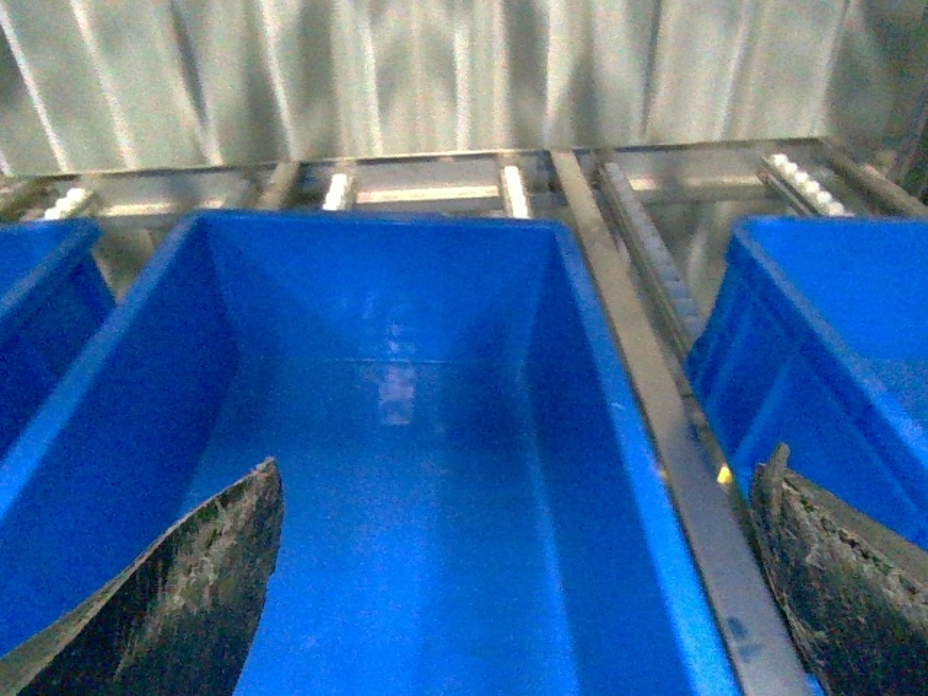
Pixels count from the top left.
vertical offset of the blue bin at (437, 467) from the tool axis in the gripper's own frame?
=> The gripper should go 289 millimeters down.
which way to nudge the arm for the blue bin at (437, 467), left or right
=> Left, as far as I can tell.
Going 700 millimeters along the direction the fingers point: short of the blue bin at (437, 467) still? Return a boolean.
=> False
